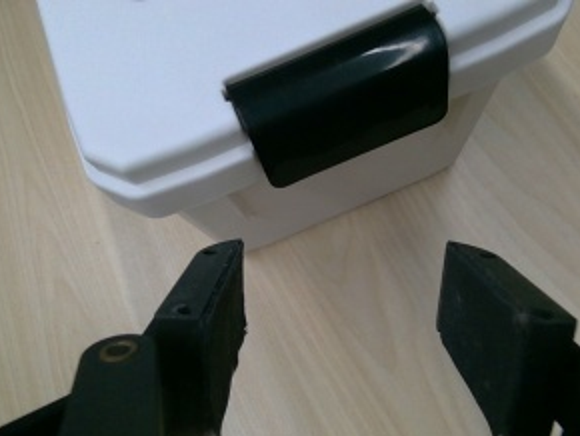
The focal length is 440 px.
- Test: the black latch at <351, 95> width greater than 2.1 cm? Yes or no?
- yes
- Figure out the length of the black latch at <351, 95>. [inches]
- My estimate is 2.6 in.
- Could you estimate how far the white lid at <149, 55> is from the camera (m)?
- 0.142 m.
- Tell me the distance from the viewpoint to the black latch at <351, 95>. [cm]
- It's about 13.4 cm away.
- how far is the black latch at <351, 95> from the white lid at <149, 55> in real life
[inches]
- Estimated: 2.7 in.
